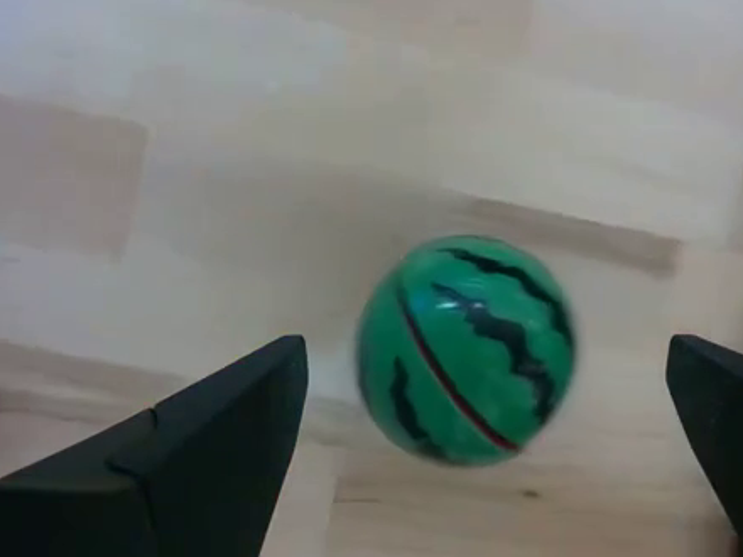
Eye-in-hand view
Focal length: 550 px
Prompt: How far is the green fruit beyond where the jaws currently end, along the gripper axis (m)? A rough figure will do. Format: JSON
Response: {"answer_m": 0.02}

